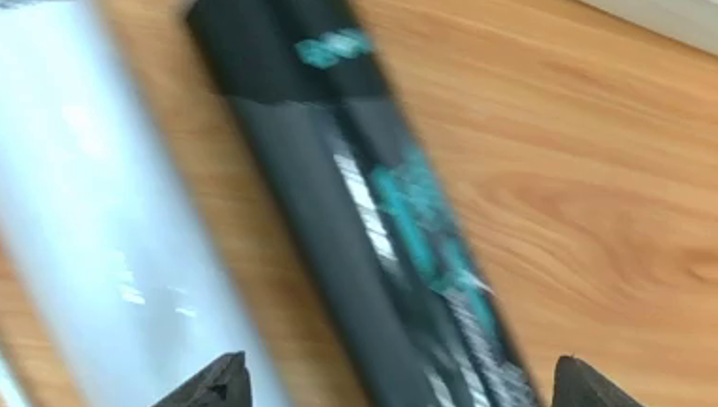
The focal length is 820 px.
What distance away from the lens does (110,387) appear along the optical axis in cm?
26.7

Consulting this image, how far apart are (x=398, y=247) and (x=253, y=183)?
0.271 feet

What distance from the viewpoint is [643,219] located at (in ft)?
1.323

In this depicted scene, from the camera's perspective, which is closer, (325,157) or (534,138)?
(325,157)

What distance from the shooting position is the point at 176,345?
272mm

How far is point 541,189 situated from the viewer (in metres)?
0.389

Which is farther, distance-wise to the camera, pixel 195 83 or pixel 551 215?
pixel 551 215

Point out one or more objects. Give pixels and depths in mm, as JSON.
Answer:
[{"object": "white tube", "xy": [66, 193], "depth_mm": 268}, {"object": "black tube", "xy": [389, 193], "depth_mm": 295}]

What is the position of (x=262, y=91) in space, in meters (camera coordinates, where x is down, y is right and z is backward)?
(-0.039, -0.034, -0.296)

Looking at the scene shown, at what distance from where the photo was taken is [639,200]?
40.5 cm

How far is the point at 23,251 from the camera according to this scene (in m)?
0.271

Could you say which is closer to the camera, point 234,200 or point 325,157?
point 325,157

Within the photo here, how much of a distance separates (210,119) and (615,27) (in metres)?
0.212

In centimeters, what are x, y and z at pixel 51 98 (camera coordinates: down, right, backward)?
(-3.3, -9.8, -26.9)

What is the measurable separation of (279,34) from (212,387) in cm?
19.3

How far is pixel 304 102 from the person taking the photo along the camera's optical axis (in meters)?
0.293

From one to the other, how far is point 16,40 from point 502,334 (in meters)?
0.194

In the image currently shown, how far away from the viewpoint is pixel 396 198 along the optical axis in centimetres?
29.6
